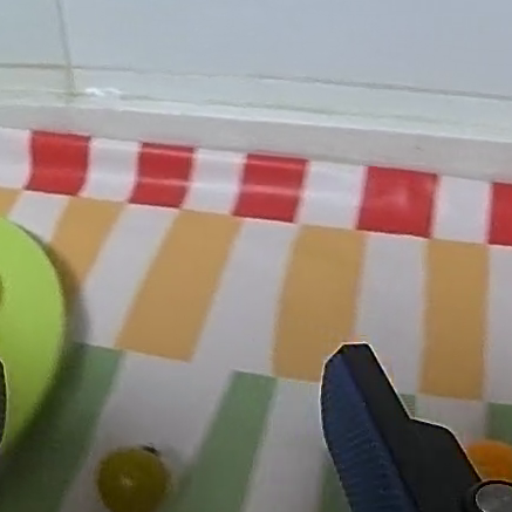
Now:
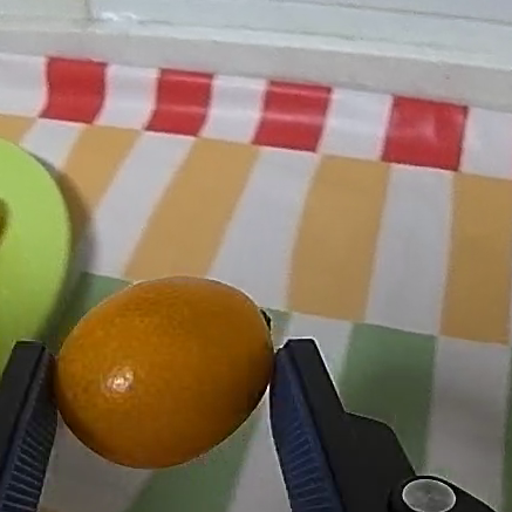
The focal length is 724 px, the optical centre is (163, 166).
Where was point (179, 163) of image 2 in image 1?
[164, 234]
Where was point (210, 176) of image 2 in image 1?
[193, 247]
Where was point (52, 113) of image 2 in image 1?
[36, 185]
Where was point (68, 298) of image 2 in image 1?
[64, 368]
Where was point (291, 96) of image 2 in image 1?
[269, 169]
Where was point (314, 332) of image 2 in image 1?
[300, 395]
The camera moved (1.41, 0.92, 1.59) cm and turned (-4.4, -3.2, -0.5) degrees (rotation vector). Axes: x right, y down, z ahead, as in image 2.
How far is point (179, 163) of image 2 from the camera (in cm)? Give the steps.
Match in image 1: (164, 234)
Lens distortion: small
Corrected for the turn = (164, 234) rotated by (4.4, 3.2, 0.5) degrees = (204, 178)
Shift in x = 204 − 179 = 25 px
Pixels from centre = 204 − 163 = 41 px
Depth = (focal length × move right − pixels from centre × move ahead) / shift = (724 × 1.41 − 41 × 1.59) / 25 = (1020.84 − 65.19) / 25 = 955.65 / 25 = 38.2 cm
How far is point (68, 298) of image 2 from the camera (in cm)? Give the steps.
Match in image 1: (64, 368)
Lens distortion: too large to triangulate
Depth by eye ≈ 32.1 cm
